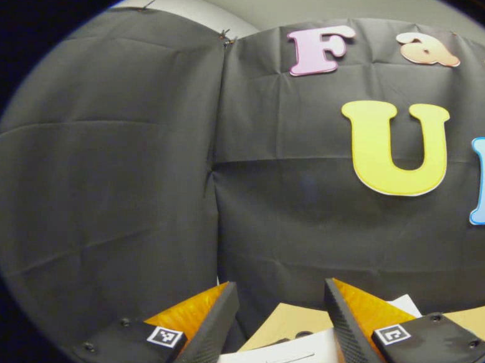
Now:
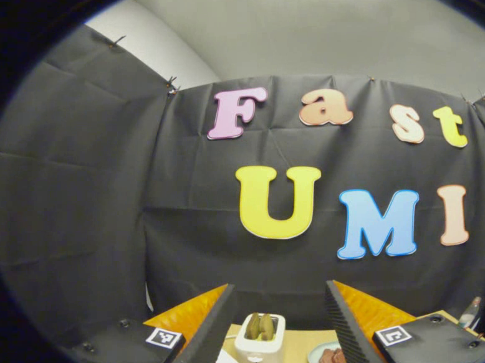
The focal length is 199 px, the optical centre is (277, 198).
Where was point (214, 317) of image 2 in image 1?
on the gripper
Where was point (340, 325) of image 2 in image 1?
on the gripper
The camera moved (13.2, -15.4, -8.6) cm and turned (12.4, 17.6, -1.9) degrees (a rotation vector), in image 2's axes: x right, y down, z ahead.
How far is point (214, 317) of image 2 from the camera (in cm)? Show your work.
Same point in image 1: it moves with the camera, so can't triangulate
Estimated depth ~ 9.3 cm
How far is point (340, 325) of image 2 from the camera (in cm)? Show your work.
Same point in image 1: it moves with the camera, so can't triangulate
Estimated depth ~ 9.3 cm
